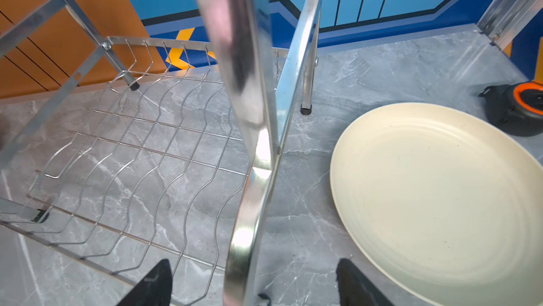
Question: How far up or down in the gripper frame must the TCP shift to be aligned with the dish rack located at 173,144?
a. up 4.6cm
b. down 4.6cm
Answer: b.

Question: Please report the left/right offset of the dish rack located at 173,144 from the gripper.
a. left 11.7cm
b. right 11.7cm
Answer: a.

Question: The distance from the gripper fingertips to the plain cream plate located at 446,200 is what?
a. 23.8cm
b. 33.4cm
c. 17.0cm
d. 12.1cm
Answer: a.

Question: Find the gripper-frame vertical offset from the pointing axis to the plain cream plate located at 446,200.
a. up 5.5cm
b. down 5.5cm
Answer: b.

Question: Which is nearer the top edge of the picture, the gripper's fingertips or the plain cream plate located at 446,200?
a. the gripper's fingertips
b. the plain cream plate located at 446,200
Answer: b.

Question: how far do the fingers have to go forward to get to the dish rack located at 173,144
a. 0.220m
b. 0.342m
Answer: a.

